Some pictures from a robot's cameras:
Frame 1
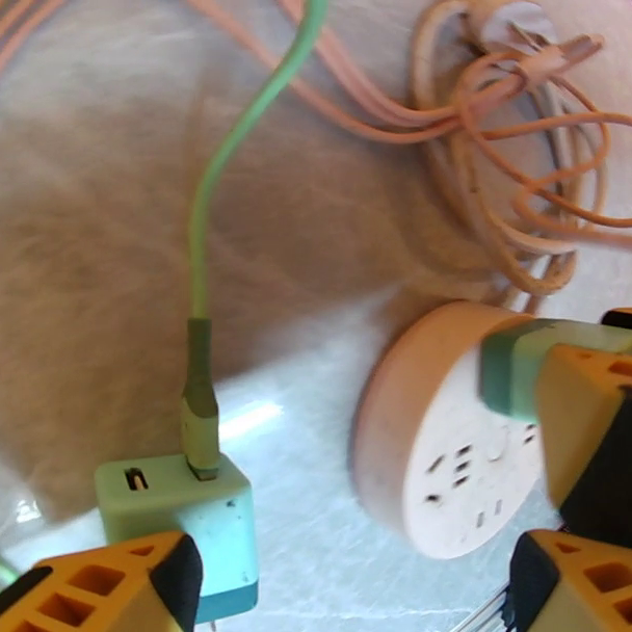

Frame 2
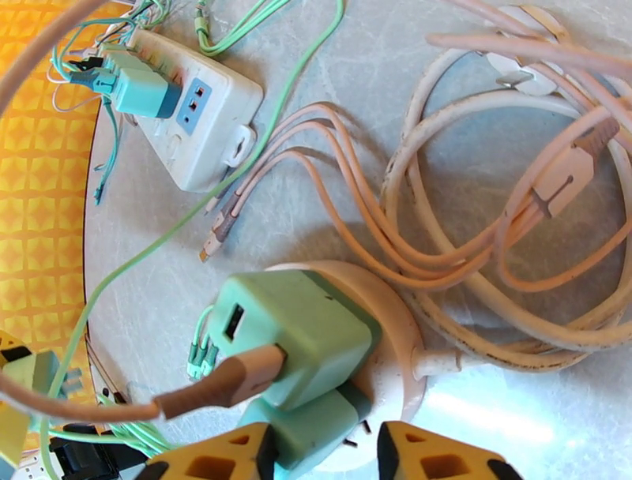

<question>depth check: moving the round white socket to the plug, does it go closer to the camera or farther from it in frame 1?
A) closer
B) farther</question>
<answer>A</answer>
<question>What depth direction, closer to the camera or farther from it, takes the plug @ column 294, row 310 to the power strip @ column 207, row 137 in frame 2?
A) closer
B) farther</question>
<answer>B</answer>
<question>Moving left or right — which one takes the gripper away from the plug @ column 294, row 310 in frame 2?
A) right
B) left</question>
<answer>A</answer>
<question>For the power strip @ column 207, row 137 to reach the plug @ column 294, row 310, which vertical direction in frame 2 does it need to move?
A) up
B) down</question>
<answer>B</answer>
